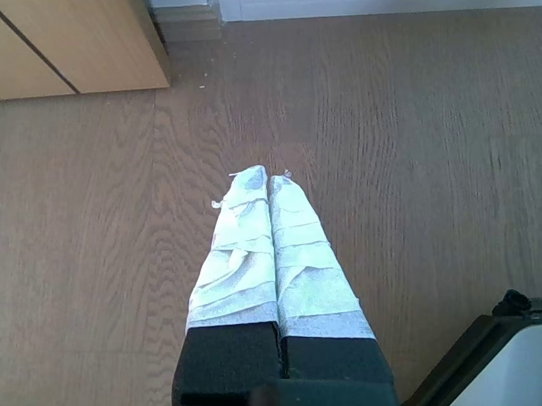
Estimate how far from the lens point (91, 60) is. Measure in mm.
Approximately 565mm

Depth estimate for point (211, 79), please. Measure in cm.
Approximately 68.4cm

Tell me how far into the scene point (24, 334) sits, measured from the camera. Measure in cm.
Approximately 59.8cm

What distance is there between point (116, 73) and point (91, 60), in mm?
Approximately 47mm

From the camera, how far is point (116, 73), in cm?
Approximately 60.7cm

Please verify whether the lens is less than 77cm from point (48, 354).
Yes

